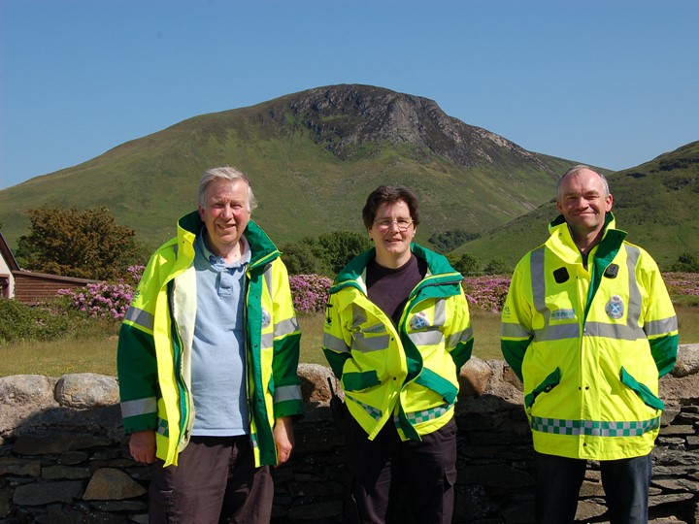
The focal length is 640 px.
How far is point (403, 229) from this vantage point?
122 inches

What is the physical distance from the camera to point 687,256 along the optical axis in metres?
48.7

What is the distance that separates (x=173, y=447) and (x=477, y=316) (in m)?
10.4

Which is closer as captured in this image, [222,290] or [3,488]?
[222,290]

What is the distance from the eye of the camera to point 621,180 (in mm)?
79188

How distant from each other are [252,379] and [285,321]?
0.34 m

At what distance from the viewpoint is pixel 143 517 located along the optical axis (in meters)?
3.67

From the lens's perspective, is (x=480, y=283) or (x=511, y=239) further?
(x=511, y=239)

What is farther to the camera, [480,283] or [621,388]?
[480,283]

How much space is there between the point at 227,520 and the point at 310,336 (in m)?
5.75

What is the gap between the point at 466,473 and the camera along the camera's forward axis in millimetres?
3871

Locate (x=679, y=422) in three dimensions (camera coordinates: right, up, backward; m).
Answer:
(2.04, -0.99, -3.95)

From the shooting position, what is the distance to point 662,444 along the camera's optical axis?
3930 mm

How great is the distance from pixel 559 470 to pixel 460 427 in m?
1.02

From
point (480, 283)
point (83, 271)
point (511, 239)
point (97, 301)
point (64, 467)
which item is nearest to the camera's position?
point (64, 467)

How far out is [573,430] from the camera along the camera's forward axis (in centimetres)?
287

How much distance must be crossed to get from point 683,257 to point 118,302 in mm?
47016

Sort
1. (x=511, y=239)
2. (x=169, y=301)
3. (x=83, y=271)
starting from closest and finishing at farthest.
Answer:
(x=169, y=301), (x=83, y=271), (x=511, y=239)

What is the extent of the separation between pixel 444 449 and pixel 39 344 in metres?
6.32

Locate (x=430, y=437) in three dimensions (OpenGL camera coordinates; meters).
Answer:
(0.37, -0.81, -2.95)

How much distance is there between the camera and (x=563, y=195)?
314cm

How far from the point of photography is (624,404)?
9.34ft

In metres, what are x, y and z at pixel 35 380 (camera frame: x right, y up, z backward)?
(-1.89, -0.71, -3.84)
